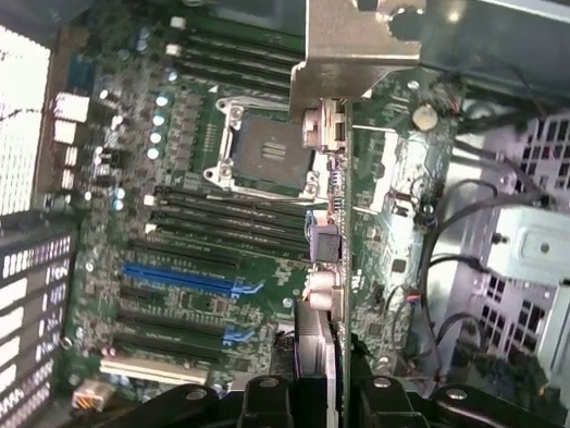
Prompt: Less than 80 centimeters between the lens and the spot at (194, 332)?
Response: yes

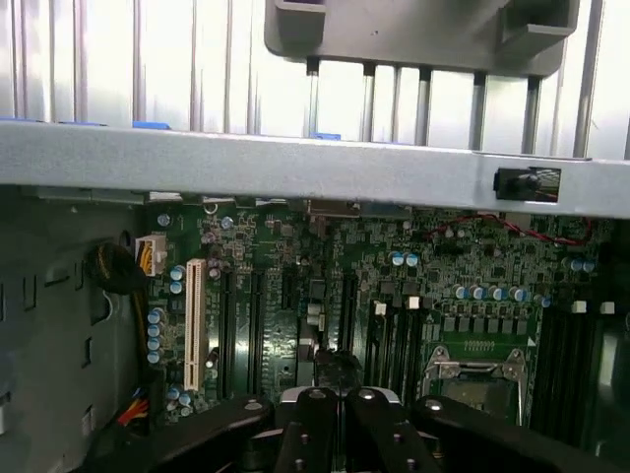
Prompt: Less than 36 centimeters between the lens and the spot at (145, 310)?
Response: yes

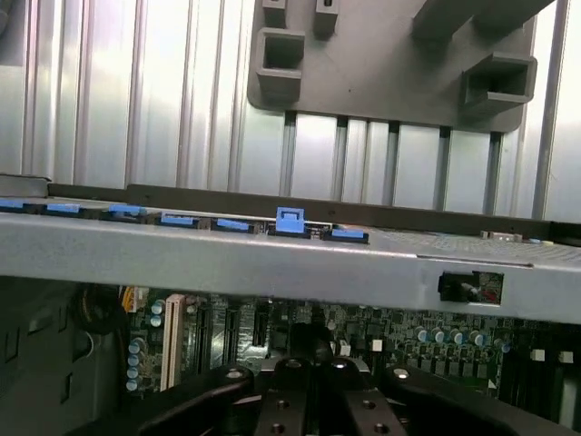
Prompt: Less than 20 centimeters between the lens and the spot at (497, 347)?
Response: no

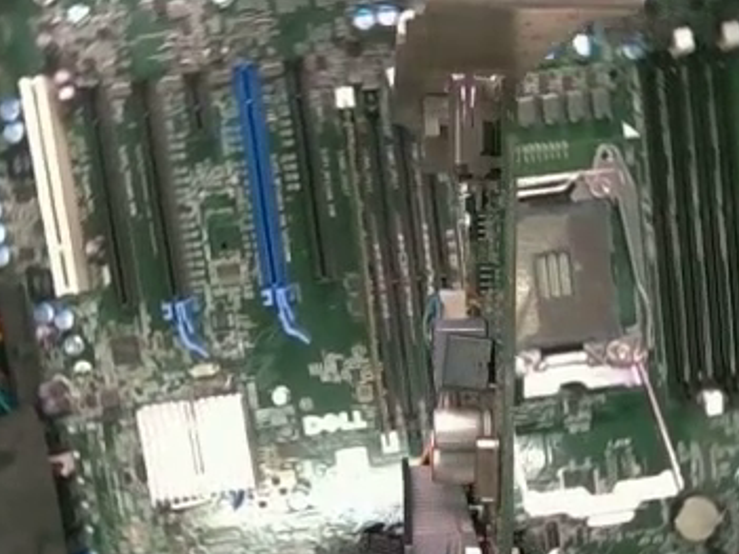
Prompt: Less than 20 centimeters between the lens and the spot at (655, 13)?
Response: no

